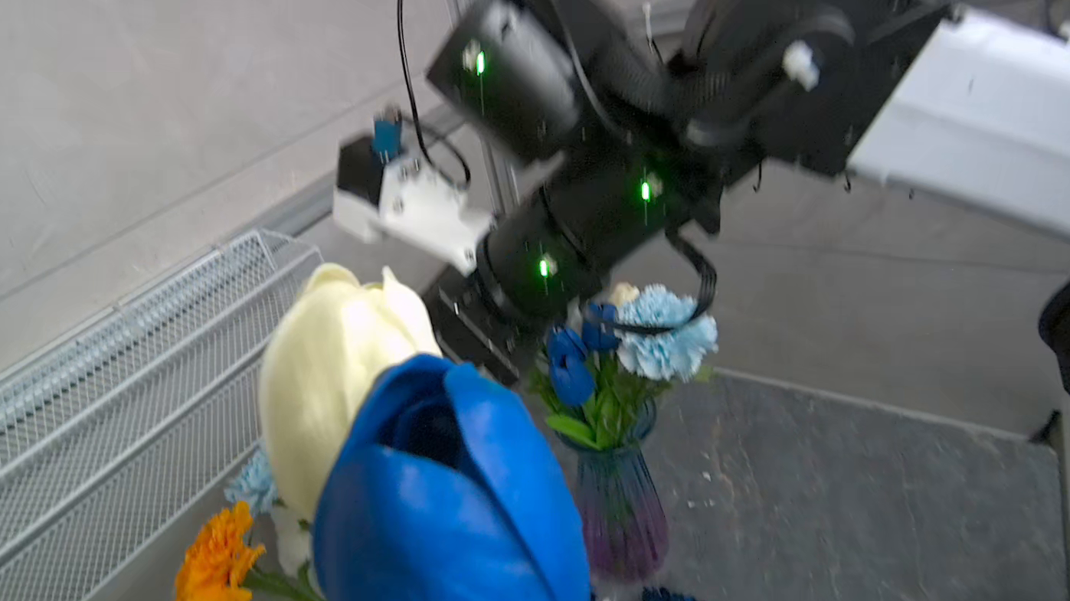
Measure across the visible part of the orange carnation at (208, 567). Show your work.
Real span: about 4.0 cm
Edges: (183, 561), (246, 577)
Span in the image = sqrt((246 - 183)^2 + (577 - 561)^2) = 65 px
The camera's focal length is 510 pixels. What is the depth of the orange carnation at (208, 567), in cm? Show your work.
Depth = focal length * real span / span in the image = 510 * 4.0 / 65 = 31.4 cm
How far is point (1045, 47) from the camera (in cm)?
17.9
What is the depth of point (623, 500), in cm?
53.9
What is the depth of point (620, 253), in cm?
24.0
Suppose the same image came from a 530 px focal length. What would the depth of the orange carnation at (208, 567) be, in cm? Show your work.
Depth = focal length * real span / span in the image = 530 * 4.0 / 65 = 32.6 cm
